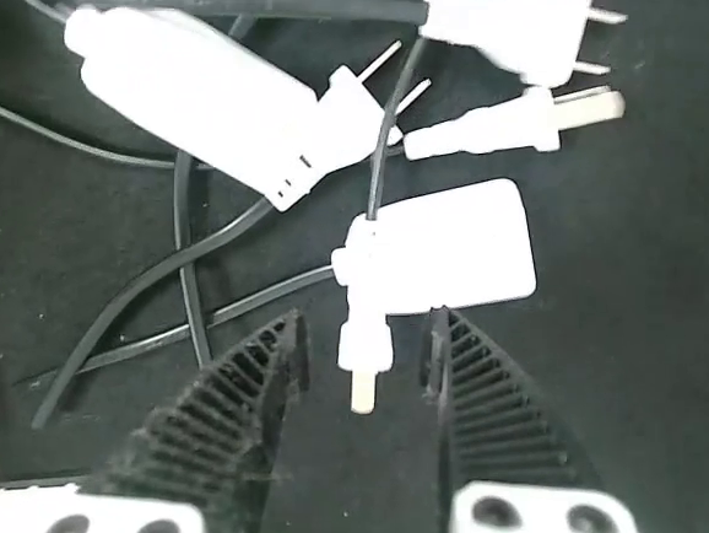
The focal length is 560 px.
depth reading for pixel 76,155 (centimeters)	16.2
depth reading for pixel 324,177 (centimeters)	16.7
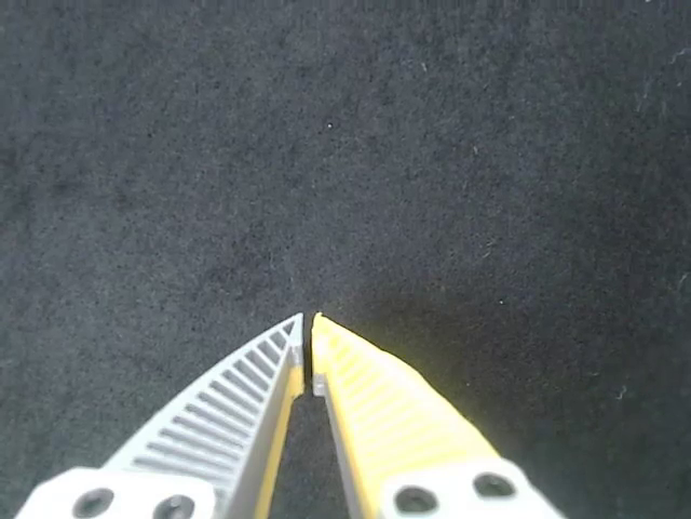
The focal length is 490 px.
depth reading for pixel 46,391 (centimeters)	15.6
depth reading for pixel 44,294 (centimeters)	15.5
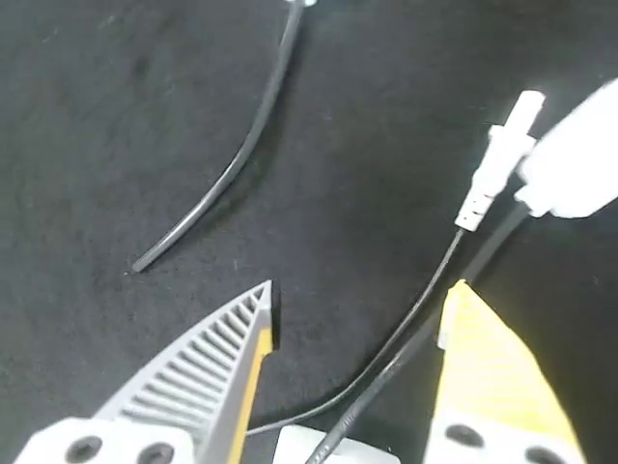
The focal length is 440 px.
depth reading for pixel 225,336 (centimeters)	10.5
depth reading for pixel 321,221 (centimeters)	17.5
